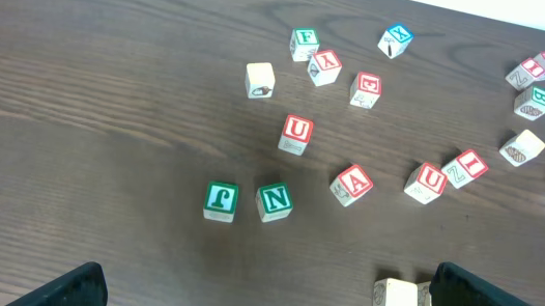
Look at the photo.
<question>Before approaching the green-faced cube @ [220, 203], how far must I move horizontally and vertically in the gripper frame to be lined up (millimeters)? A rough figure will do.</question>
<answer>44 millimetres to the left, then 107 millimetres down</answer>
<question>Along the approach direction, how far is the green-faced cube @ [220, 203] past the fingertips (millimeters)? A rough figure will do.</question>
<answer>around 206 millimetres</answer>
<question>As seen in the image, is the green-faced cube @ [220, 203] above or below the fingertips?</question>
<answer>above</answer>
